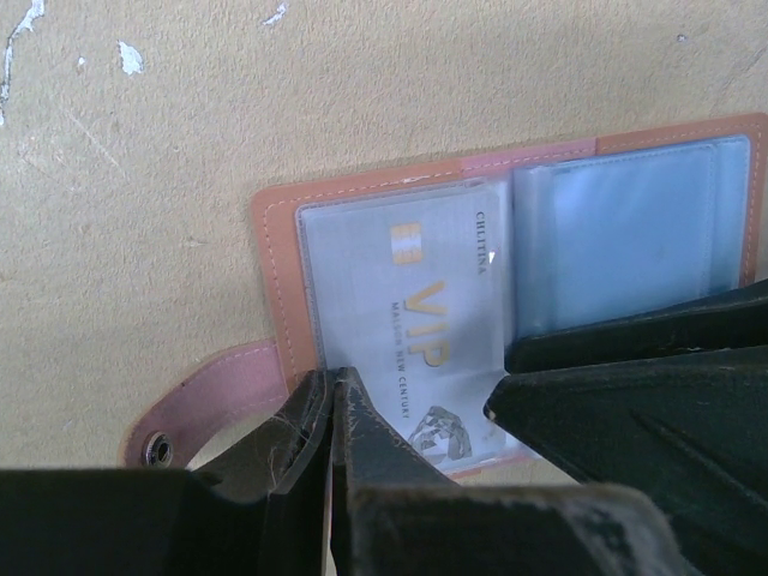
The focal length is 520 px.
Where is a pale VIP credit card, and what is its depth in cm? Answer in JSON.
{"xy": [405, 255], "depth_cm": 14.8}
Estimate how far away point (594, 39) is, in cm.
14.5
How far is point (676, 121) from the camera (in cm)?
15.7
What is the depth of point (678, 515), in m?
0.12
